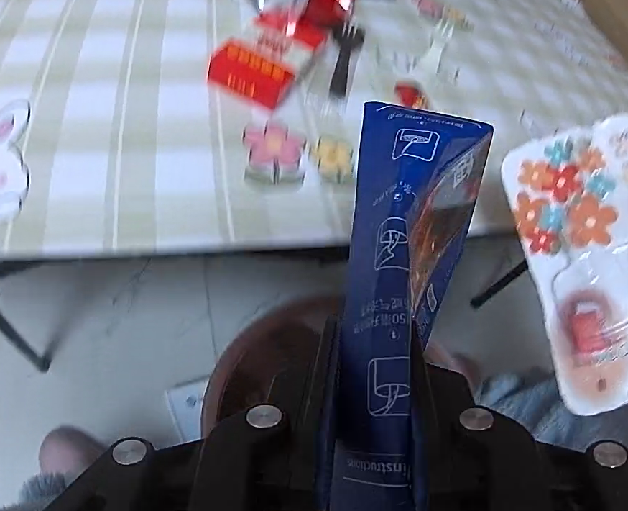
| the flat flower packet at 608,259 distance to camera | 0.208 m |
| the blue coffee pack at 407,286 z-depth | 0.097 m |
| depth reading for the red carton at 259,64 | 0.281 m |
| measured depth of the dark fork at 345,57 | 0.347 m |
| closest between the surface at 498,397 and the table at 47,142 | the table at 47,142 |
| the surface at 126,489 depth estimate | 0.061 m |
| lens-to-surface at 98,304 distance | 0.680 m |
